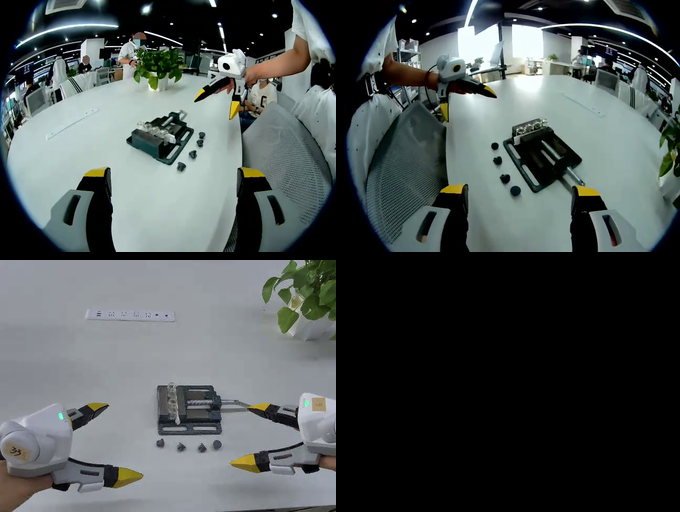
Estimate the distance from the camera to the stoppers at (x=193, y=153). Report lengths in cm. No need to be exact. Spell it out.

Twenty-four centimetres

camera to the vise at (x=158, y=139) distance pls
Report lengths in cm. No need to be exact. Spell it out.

Twenty-three centimetres

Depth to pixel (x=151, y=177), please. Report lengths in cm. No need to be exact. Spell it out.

Twenty centimetres

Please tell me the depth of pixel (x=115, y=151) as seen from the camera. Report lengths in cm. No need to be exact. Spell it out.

Twenty-four centimetres

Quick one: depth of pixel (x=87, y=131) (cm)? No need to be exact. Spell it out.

Thirty centimetres

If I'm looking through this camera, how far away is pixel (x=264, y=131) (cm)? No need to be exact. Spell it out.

Twenty-four centimetres

